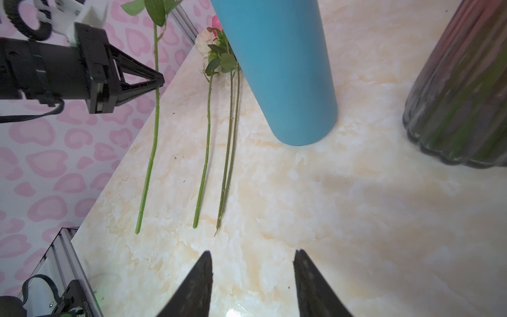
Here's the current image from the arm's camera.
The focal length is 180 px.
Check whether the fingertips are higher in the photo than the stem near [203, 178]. No.
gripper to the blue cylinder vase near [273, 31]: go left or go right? Right.
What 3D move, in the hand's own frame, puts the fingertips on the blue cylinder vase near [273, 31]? Right 1.9 centimeters / up 10.8 centimeters / forward 10.2 centimeters.
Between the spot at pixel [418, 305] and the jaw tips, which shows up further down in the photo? The spot at pixel [418, 305].
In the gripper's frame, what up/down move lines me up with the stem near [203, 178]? Down 8.9 centimeters.
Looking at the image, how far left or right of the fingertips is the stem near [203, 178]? Left 8.5 centimeters.
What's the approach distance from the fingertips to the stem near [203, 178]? 21.4 centimeters.
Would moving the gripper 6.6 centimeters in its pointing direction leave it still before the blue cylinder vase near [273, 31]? Yes.
